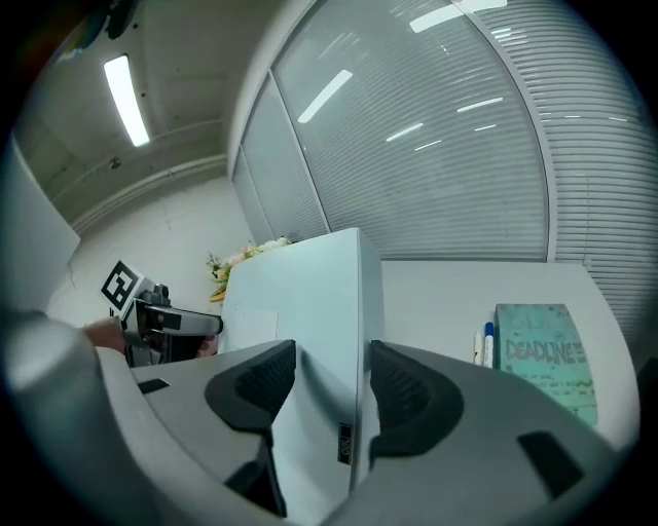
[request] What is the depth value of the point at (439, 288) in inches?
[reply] 17.8 inches
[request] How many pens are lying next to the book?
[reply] There are two pens beside the book.
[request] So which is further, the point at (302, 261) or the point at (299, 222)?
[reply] The point at (299, 222)
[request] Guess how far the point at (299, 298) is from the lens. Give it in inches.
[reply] 4.7 inches
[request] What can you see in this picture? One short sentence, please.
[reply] A gripper's jaws, a pale upright panel, a teal book, two pens, some flowers, a hand-held device with a black-and-white marker, and windows with blinds.
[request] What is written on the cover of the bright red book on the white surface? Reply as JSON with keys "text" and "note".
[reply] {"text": "DEADLINES", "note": "The book is teal, not bright red."}
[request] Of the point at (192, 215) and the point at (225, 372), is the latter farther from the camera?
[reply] No
